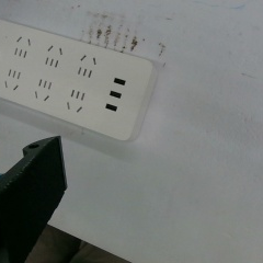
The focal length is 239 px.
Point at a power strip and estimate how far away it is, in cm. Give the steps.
Position in the image: (61, 77)
Edges: (51, 116), (73, 40)
Apparent size = sqrt((73 - 51)^2 + (116 - 40)^2) = 79 px
Actual size: about 8.6 cm
Depth = focal length * actual size / apparent size = 239 * 8.6 / 79 = 26.0 cm
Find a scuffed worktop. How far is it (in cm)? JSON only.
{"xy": [243, 136], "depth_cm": 24.6}
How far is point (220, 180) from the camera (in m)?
0.250
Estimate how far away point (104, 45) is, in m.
0.279
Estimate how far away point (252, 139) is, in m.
0.244
